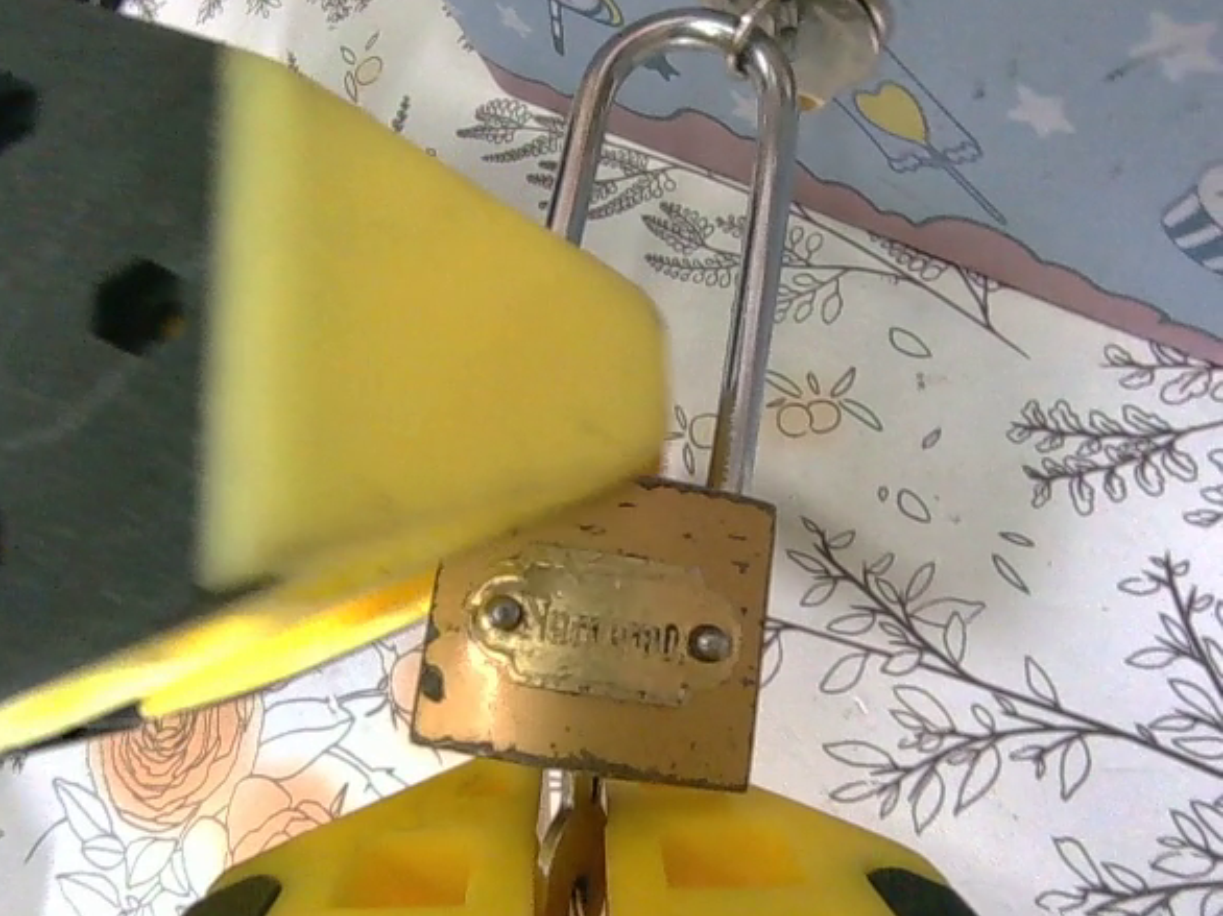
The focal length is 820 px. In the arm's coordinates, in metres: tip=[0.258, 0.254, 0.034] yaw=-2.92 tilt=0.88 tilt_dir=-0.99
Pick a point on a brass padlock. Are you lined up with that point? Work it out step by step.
Brass padlock: pixel (593, 639)
Going straight down, the gripper lands at: (571, 783)
Offset right in the image: about 0.015 m
Offset up in the image: about 0.011 m
Image right, in the arm's axes = (cos(yaw), sin(yaw)) = (cos(-2.92), sin(-2.92)) = (-0.976, -0.220)
Image up, in the arm's axes = (-sin(yaw), cos(yaw)) = (0.220, -0.976)
Move = offset right * image right + offset up * image up = 0.015 * (-0.976, -0.220) + 0.011 * (0.220, -0.976) = (-0.012, -0.014) m
Goal = tip + move = (0.258, 0.254) + (-0.012, -0.014) = (0.246, 0.240) m
Distance to move = sqrt((-0.012)^2 + (-0.014)^2) = 0.018 m
Lined up (within 0.02 m)? 0.018 < 0.02, so yes
